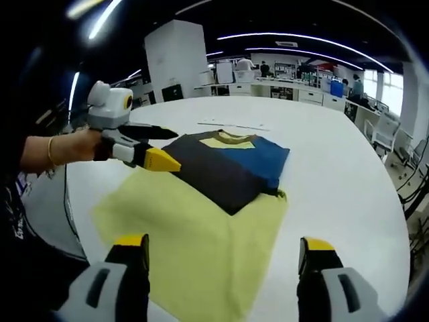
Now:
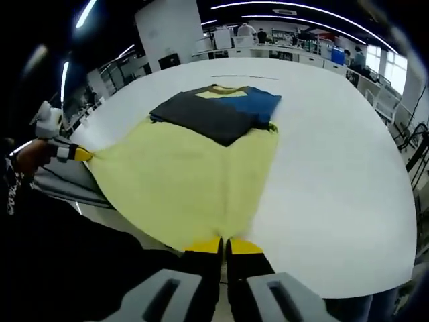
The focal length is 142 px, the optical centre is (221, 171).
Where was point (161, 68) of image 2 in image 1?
[165, 99]
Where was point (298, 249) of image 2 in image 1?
out of view
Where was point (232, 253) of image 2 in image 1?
on the gripper
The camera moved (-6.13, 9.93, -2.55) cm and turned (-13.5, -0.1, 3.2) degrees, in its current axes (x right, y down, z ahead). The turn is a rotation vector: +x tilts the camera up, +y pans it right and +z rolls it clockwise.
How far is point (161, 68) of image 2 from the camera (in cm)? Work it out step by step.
Same point in image 1: (165, 99)
Lens distortion: too large to triangulate
Depth by eye ≈ 207.6 cm
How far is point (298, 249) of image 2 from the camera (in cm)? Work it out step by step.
Same point in image 1: out of view, so can't triangulate
Depth by eye ≈ 11.7 cm
